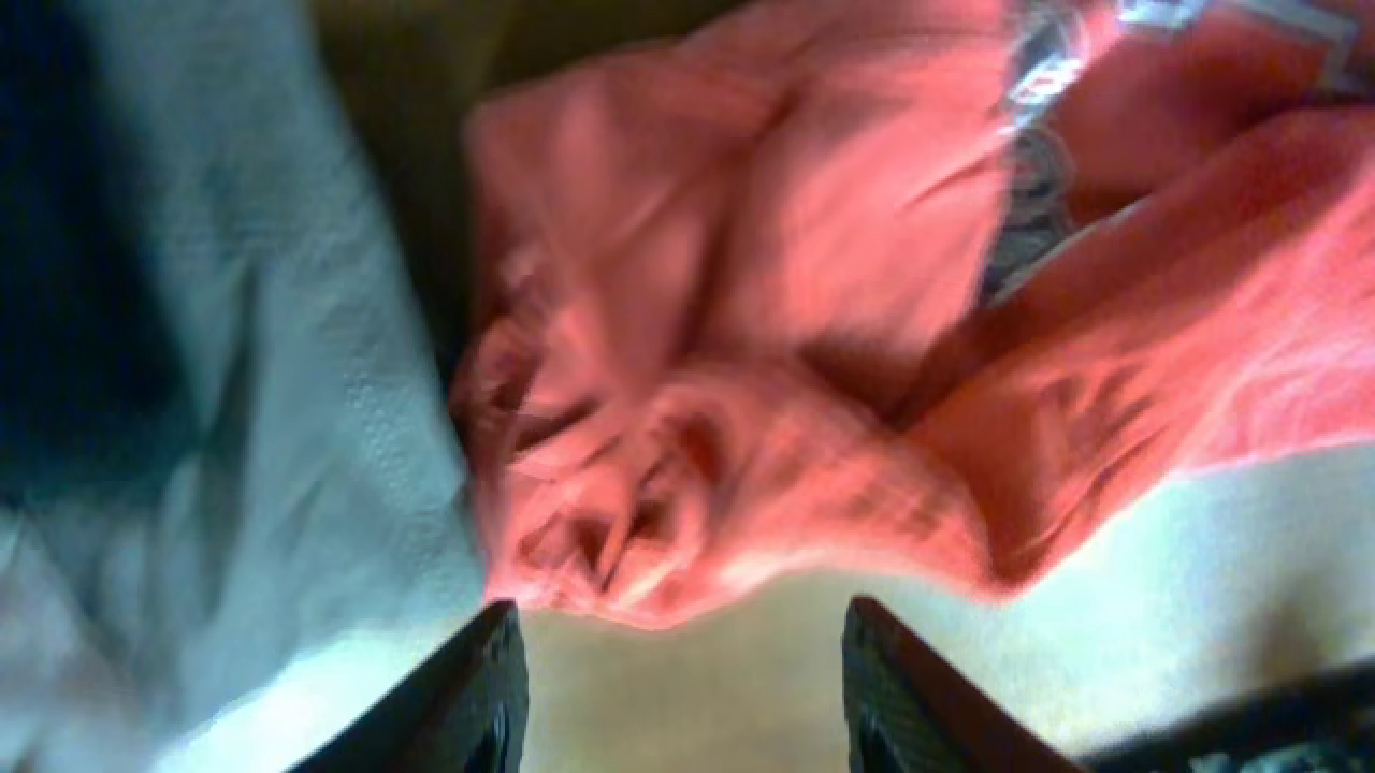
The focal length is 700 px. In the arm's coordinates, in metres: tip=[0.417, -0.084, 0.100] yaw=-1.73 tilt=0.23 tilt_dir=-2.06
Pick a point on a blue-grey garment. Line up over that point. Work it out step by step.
Blue-grey garment: at (230, 462)
Spot straight below the gripper: (629, 417)
Error right in the image: about -0.077 m
Error up in the image: about -0.004 m
Image right, in the arm's axes = (cos(yaw), sin(yaw)) = (cos(-1.73), sin(-1.73)) = (-0.159, -0.987)
Image up, in the arm's axes = (-sin(yaw), cos(yaw)) = (0.987, -0.159)
Move = error right * image right + error up * image up = -0.077 * (-0.159, -0.987) + (-0.004) * (0.987, -0.159) = (0.008, 0.077) m
Goal = tip + move = (0.417, -0.084) + (0.008, 0.077) = (0.425, -0.007) m
Distance to move = sqrt(0.008^2 + 0.077^2) = 0.077 m
Lined up to begin with (within 0.02 m)? 0.077 >= 0.02, so no
